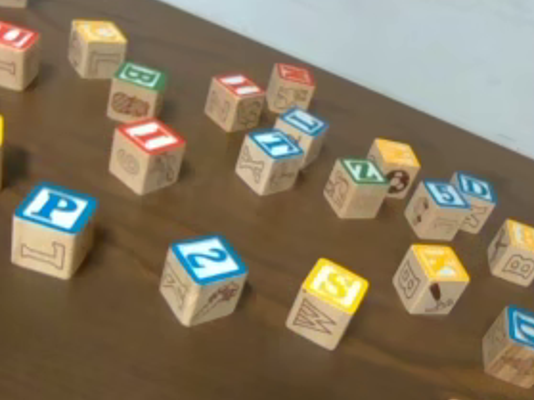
**Edge to edge, how wide is the pale-sided cube at pixel (205, 270)? (in cm) Roughly is fine.**
4 centimetres

**The yellow-faced cube at pixel (333, 289) — how long is it? (in cm) Roughly is fine.**
4 centimetres

